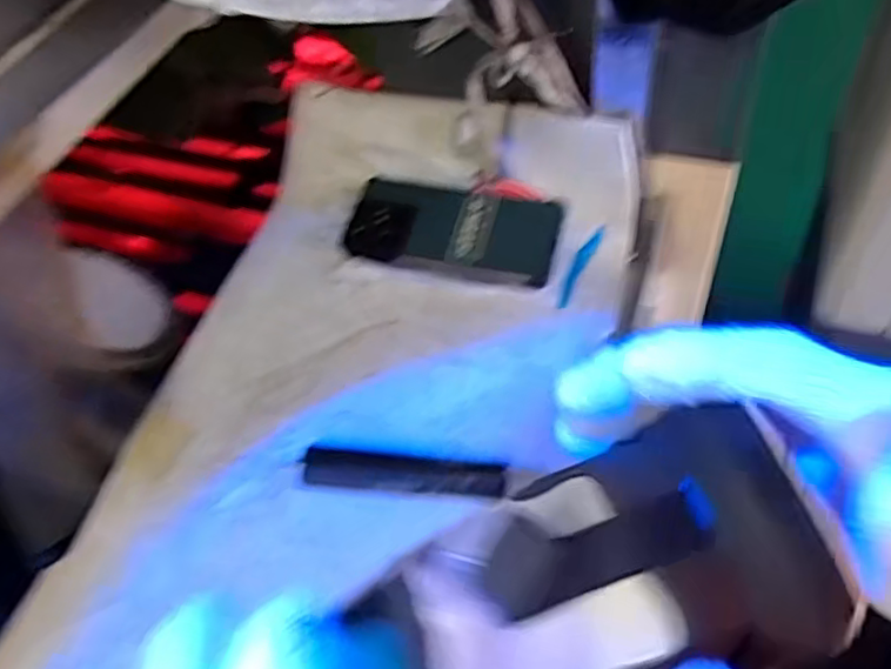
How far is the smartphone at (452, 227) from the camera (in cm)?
58.7
